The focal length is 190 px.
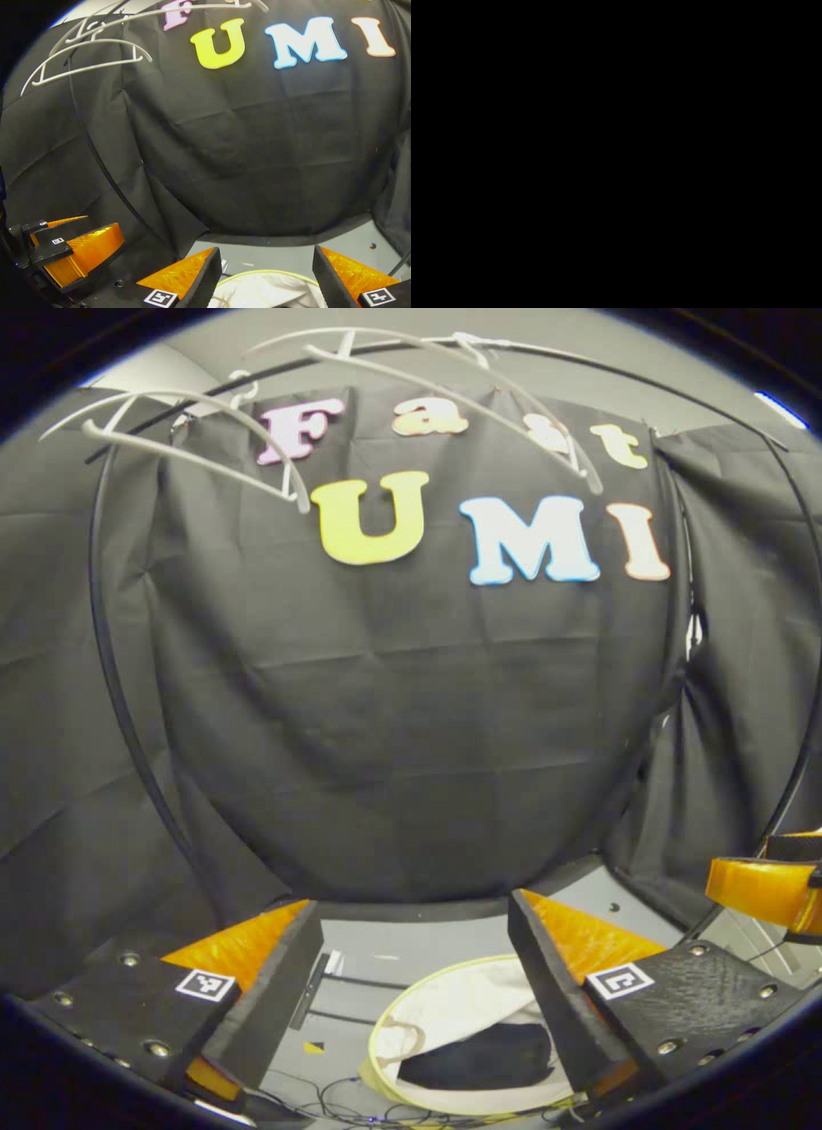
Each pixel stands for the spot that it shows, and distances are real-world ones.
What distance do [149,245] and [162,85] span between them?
1005 millimetres

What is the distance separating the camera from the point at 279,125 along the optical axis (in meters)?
0.76

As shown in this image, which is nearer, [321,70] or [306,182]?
[321,70]

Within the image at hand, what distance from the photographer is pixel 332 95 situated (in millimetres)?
621

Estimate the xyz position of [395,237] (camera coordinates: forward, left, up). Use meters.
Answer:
(0.556, -1.053, -0.547)

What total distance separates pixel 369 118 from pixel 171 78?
96.4 cm

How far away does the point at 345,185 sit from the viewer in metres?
0.72

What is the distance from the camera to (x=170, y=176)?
3.435 ft

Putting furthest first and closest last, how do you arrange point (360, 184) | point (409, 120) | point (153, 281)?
point (360, 184) → point (409, 120) → point (153, 281)

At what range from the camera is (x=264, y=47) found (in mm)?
689

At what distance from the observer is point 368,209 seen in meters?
0.81

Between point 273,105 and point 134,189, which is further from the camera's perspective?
point 134,189

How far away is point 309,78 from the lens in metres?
0.64

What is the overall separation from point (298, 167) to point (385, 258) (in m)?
0.84

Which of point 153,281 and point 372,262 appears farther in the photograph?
point 372,262

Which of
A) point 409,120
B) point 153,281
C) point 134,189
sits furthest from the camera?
point 134,189

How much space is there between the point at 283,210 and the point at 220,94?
74.9 cm

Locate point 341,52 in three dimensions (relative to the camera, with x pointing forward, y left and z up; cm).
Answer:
(54.6, -51.7, 53.3)

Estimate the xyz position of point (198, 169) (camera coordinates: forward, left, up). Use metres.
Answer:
(0.973, 0.035, -0.089)

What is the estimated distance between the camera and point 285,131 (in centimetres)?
75.5

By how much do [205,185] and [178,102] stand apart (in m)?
0.50

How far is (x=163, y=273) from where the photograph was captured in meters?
0.10

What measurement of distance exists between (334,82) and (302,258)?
1.09 metres
